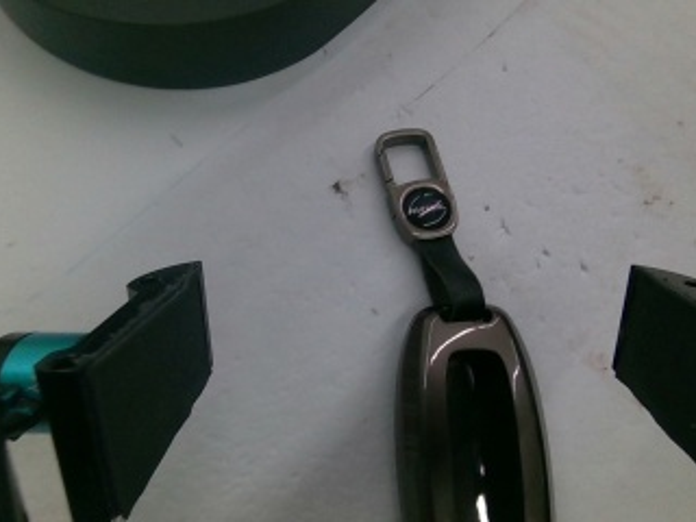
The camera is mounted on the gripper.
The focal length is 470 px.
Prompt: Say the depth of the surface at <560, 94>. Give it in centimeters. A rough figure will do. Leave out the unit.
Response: 18

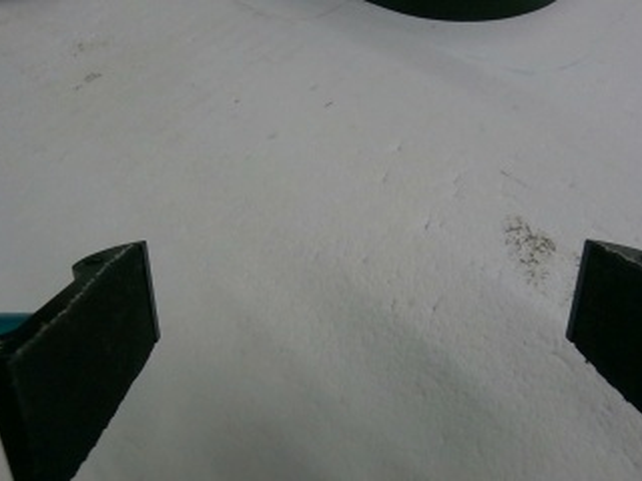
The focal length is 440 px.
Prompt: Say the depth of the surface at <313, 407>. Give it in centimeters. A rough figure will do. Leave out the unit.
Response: 13

